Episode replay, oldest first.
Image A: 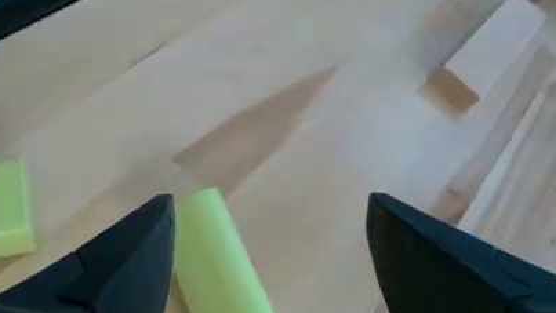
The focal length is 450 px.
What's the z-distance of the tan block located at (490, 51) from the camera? 307 mm
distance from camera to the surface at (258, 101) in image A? 242 mm
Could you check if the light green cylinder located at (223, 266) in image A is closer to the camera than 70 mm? no
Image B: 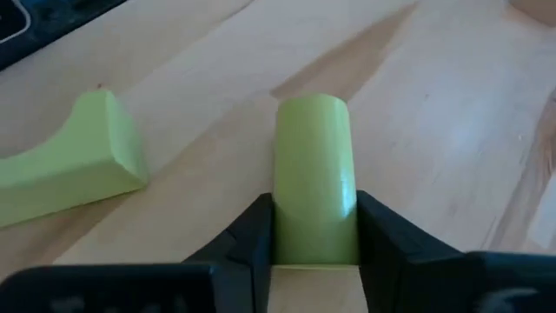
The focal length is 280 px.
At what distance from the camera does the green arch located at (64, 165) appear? 87 mm
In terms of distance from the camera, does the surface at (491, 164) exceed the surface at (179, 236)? yes
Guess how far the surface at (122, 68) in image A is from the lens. 223 mm
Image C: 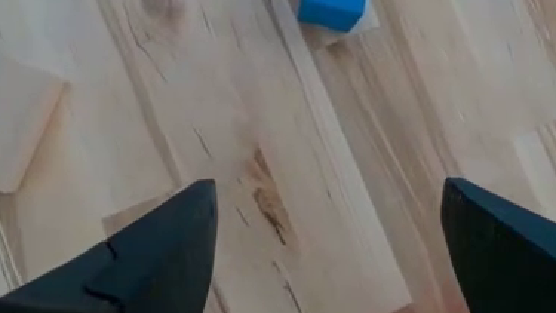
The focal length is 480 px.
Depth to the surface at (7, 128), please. 233 mm
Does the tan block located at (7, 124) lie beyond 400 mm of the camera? no
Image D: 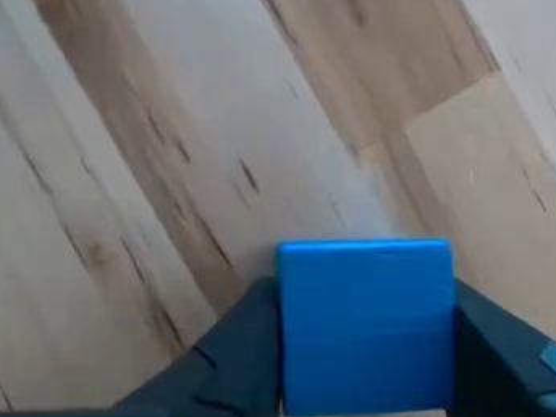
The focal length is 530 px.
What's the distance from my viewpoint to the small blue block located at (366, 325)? 89 mm
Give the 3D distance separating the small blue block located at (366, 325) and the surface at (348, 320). 3 mm
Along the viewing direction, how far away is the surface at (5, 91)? 116 mm
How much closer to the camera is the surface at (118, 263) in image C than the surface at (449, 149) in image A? 200 mm
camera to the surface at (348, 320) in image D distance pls 89 mm
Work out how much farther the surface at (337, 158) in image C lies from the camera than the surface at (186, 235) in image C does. 176 mm
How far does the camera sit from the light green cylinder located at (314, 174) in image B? 93 mm
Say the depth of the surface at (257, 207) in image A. 214 mm
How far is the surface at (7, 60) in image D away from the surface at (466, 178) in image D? 107 mm
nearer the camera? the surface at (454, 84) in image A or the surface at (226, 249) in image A the surface at (226, 249) in image A
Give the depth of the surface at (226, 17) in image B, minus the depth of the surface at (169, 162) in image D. 42 mm
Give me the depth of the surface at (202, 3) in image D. 120 mm
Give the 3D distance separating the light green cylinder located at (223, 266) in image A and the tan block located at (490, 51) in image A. 239 mm
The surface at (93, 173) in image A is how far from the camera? 194 mm
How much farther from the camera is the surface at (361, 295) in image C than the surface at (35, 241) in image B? 153 mm
